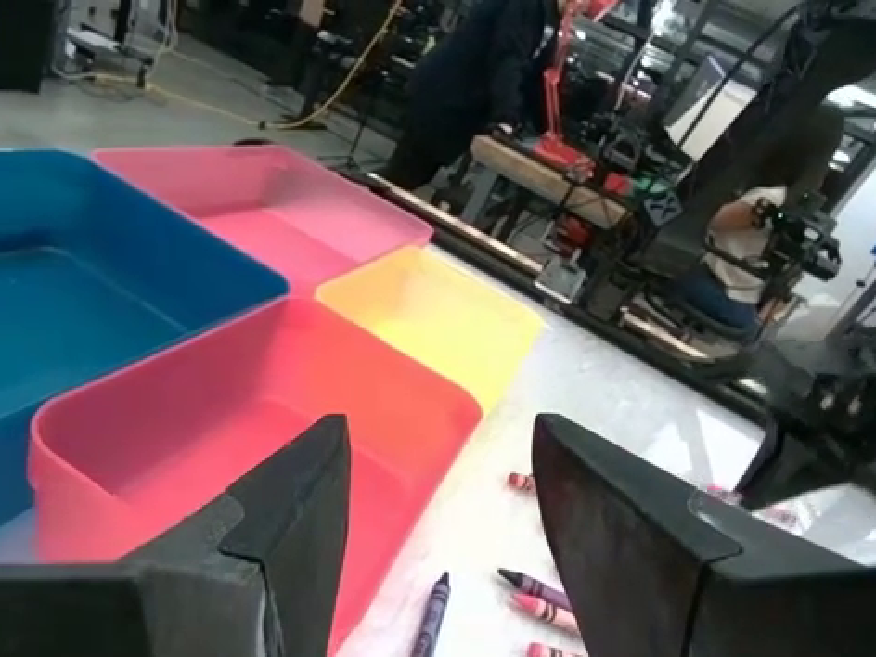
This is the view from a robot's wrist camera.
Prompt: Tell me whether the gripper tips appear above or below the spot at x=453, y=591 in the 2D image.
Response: The gripper tips appear above the spot at x=453, y=591 in the 2D image.

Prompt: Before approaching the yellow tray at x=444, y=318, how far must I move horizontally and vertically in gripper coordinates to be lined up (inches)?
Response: In the gripper's frame, pointing the fingers straight at the yellow tray at x=444, y=318 calls for a shift of 1.6 in right and 4.3 in down.

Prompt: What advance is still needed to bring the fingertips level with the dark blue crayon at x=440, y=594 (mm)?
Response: I'd say 135 mm.

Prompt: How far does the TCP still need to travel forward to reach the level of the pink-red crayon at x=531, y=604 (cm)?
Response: Around 14.7 cm to go.

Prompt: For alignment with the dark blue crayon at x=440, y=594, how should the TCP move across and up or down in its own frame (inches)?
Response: The gripper should go 0.6 in right and 6.3 in down.

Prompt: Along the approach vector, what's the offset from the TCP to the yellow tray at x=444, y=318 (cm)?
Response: 41.8 cm along the approach axis.

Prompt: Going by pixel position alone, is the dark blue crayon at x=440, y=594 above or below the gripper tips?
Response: The dark blue crayon at x=440, y=594 appears below the gripper tips in the shot.

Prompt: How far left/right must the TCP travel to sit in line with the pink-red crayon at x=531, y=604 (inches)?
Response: Approximately 2.5 in right.

